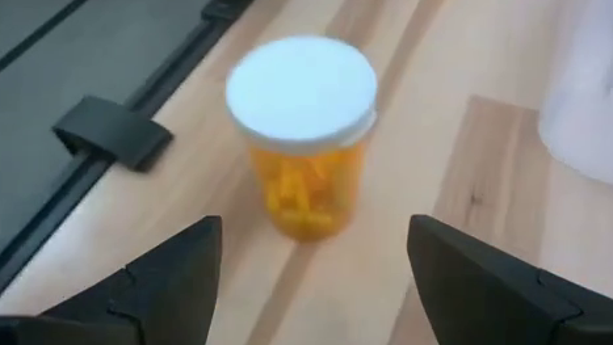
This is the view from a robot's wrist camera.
Horizontal and vertical move so the jaws point at the white cap? Give it in m. Round it.

left by 0.00 metres / up by 0.03 metres

Does the TCP fall short of the white cap after 0.07 metres along its heading? Return a boolean.

false

